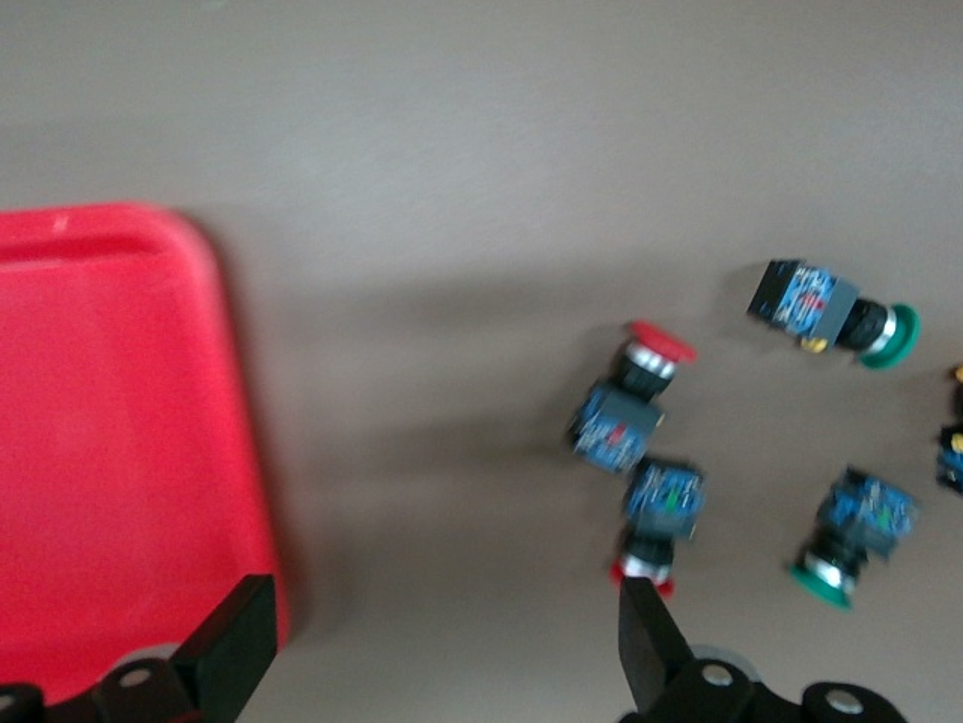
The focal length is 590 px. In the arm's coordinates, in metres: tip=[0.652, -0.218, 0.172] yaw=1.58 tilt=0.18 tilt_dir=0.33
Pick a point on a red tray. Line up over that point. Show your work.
Red tray: at (136, 511)
Going straight down, the gripper lands at: (449, 398)
Offset right in the image: about -0.183 m
Offset up in the image: about -0.061 m
Image right, in the arm's axes = (cos(yaw), sin(yaw)) = (cos(1.58), sin(1.58)) = (-0.009, 1.000)
Image up, in the arm's axes = (-sin(yaw), cos(yaw)) = (-1.000, -0.009)
Move = offset right * image right + offset up * image up = -0.183 * (-0.009, 1.000) + (-0.061) * (-1.000, -0.009) = (0.063, -0.182) m
Goal = tip + move = (0.652, -0.218) + (0.063, -0.182) = (0.715, -0.400) m
Distance to move = sqrt(0.063^2 + (-0.182)^2) = 0.193 m
Lined up before moving (within 0.02 m)? 0.193 >= 0.02, so no
